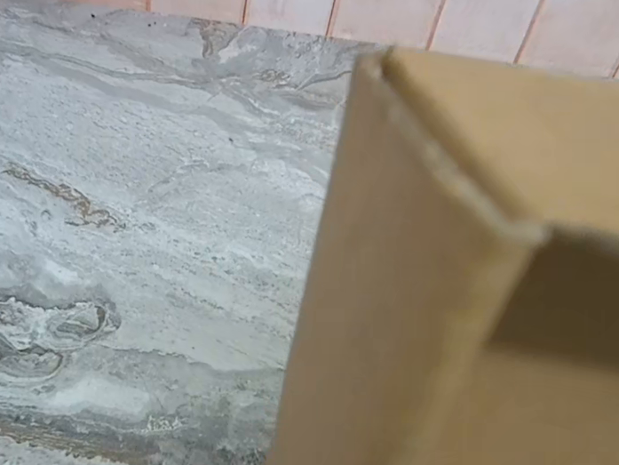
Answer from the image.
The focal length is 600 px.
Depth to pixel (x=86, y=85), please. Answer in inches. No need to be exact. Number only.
14
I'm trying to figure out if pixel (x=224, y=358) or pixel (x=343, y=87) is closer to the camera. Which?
pixel (x=224, y=358)
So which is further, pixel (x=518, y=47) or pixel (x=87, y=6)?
pixel (x=518, y=47)
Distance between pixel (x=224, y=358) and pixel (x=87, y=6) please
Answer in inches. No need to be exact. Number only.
12
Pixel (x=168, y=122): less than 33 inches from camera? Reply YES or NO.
YES
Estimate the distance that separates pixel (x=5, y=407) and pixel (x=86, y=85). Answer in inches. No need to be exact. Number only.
8
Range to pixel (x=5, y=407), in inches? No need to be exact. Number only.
7
